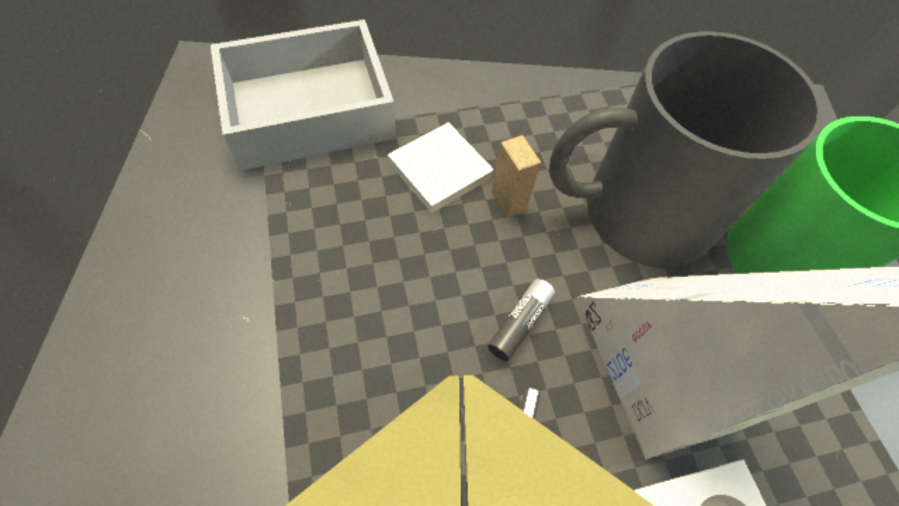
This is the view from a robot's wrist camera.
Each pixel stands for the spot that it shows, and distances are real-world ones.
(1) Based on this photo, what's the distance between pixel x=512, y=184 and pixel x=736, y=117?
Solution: Approx. 14 cm
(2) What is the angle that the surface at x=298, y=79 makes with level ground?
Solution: Approx. 1°
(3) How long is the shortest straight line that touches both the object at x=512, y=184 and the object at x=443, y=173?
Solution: Approx. 1 cm
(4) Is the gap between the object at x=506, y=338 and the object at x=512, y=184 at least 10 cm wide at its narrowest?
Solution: No
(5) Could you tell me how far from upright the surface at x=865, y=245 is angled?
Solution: Approx. 0°
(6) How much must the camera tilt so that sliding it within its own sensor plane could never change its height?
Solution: Approx. 29°
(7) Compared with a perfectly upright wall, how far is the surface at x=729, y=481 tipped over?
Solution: Approx. 90°
